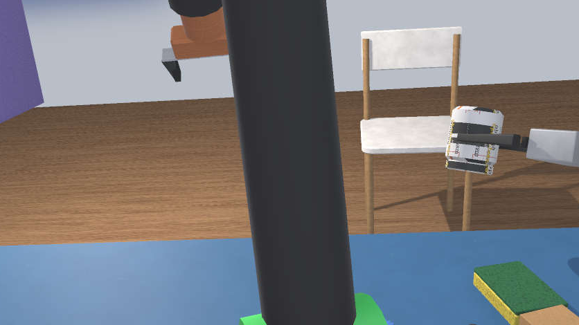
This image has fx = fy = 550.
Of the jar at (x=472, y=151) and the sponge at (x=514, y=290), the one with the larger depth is the jar.
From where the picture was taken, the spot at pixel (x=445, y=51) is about 234.3cm away.
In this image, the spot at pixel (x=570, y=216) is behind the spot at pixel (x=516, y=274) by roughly 172.4cm.
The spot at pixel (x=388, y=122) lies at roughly 241.9cm from the camera.
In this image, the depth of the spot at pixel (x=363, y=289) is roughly 77.1cm.
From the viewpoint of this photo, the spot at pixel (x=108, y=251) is 92.2cm away.
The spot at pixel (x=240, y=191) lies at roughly 296.9cm from the camera.
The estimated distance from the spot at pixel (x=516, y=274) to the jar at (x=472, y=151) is 19.5cm.
